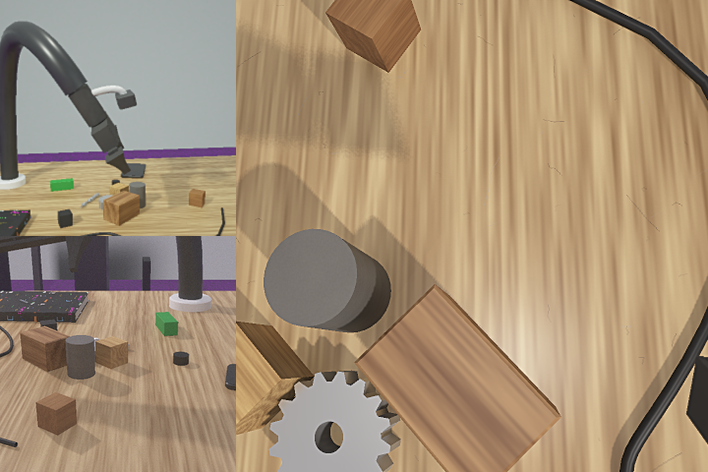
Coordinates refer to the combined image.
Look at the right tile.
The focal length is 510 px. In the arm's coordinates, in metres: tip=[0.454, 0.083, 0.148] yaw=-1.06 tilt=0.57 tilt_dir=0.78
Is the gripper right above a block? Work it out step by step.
Block: pixel (457, 387)
Spot straight below the gripper: (479, 373)
Gap right in the image ≈ -0.009 m
Gap up in the image ≈ -0.005 m
Image right, in the arm's axes = (cos(yaw), sin(yaw)) = (cos(-1.06), sin(-1.06)) = (0.489, -0.872)
Image up, in the arm's axes = (-sin(yaw), cos(yaw)) = (0.872, 0.489)
Move = gap right · image right + gap up · image up = -0.009 · (0.489, -0.872) + (-0.005) · (0.872, 0.489) = (-0.009, 0.005) m
Goal = tip + move = (0.454, 0.083) + (-0.009, 0.005) = (0.445, 0.088) m
Length of the move = √((-0.009)² + 0.005²) = 0.010 m
Lined up (within 0.02 m)? 0.010 < 0.02, so yes
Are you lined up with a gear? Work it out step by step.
Gear: pixel (343, 408)
Spot straight below the gripper: (479, 373)
Gap right in the image ≈ -0.063 m
Gap up in the image ≈ -0.015 m
Image right, in the arm's axes = (cos(yaw), sin(yaw)) = (cos(-1.06), sin(-1.06)) = (0.489, -0.872)
Image up, in the arm's axes = (-sin(yaw), cos(yaw)) = (0.872, 0.489)
Move = gap right · image right + gap up · image up = -0.063 · (0.489, -0.872) + (-0.015) · (0.872, 0.489) = (-0.044, 0.048) m
Goal = tip + move = (0.454, 0.083) + (-0.044, 0.048) = (0.410, 0.131) m
Length of the move = √((-0.044)² + 0.048²) = 0.065 m
Lined up (within 0.02 m)? 0.065 ≥ 0.02, so no
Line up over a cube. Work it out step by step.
Cube: pixel (245, 378)
Spot straight below the gripper: (479, 373)
Gap right in the image ≈ -0.101 m
Gap up in the image ≈ -0.003 m
Image right, in the arm's axes = (cos(yaw), sin(yaw)) = (cos(-1.06), sin(-1.06)) = (0.489, -0.872)
Image up, in the arm's axes = (-sin(yaw), cos(yaw)) = (0.872, 0.489)
Move = gap right · image right + gap up · image up = -0.101 · (0.489, -0.872) + (-0.003) · (0.872, 0.489) = (-0.052, 0.087) m
Goal = tip + move = (0.454, 0.083) + (-0.052, 0.087) = (0.402, 0.170) m
Length of the move = √((-0.052)² + 0.087²) = 0.101 m
Lined up before the move (within 0.02 m)? 0.101 ≥ 0.02, so no
